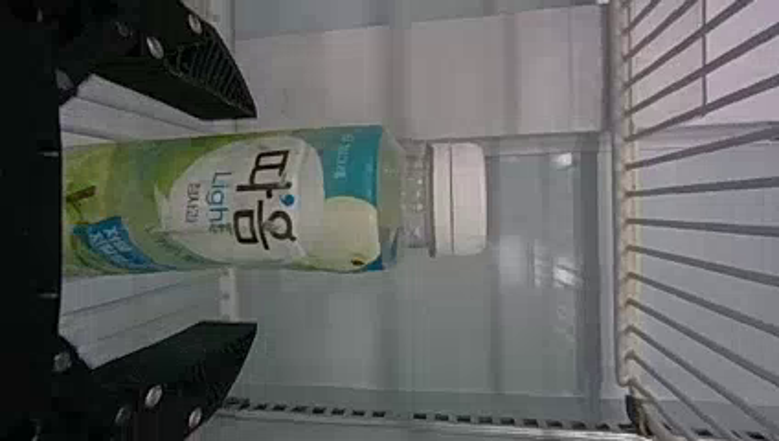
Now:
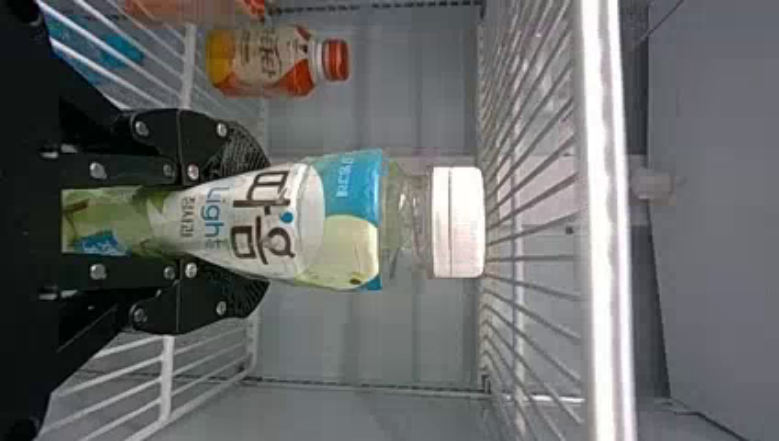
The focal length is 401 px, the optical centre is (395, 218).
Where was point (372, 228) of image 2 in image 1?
moved
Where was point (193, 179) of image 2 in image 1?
moved
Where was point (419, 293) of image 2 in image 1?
[499, 254]
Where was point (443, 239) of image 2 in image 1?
moved
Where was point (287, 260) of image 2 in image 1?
moved
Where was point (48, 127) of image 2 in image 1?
on the gripper
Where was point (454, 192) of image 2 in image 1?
moved
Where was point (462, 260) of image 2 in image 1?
moved
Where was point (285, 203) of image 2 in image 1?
moved
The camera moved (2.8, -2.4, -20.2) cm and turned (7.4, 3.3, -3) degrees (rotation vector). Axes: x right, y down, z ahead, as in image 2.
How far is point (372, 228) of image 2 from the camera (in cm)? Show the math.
Same point in image 1: it moved, so can't triangulate
Estimated depth ≈ 12.4 cm
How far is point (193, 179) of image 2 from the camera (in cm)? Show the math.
Same point in image 1: it moved, so can't triangulate
Estimated depth ≈ 13.9 cm
